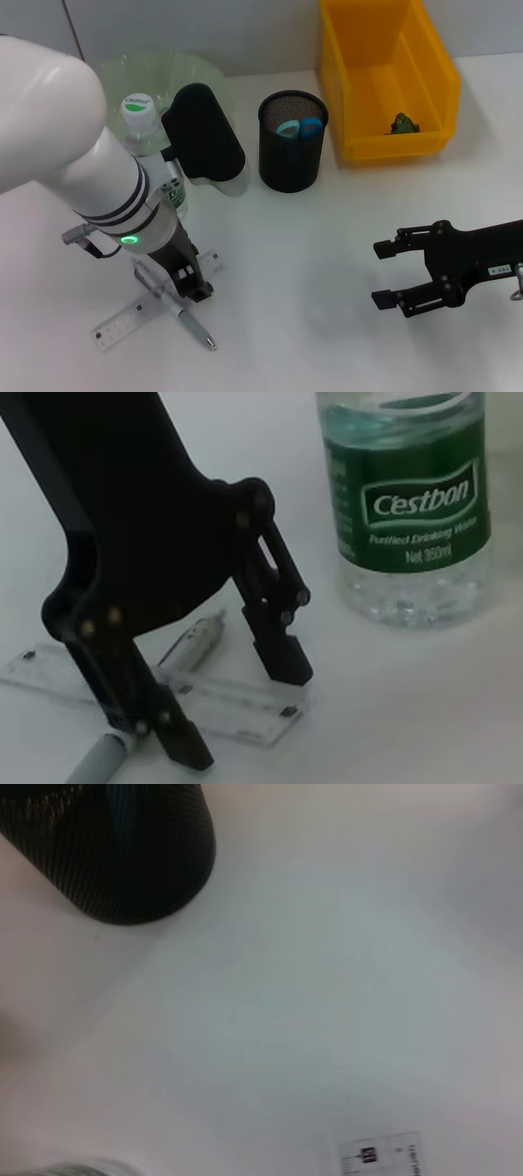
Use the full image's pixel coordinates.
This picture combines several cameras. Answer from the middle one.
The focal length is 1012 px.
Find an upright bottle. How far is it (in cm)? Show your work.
Location: (403, 421)
Edges: (318, 420), (484, 409)
Span in the image = sqrt((484 - 318)^2 + (420 - 409)^2) = 166 px
Real span ≈ 5.7 cm
Depth = focal length * real span / span in the image = 1012 * 5.7 / 166 = 34.7 cm
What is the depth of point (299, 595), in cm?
35.7
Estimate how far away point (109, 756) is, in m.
0.372
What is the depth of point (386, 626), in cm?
41.3
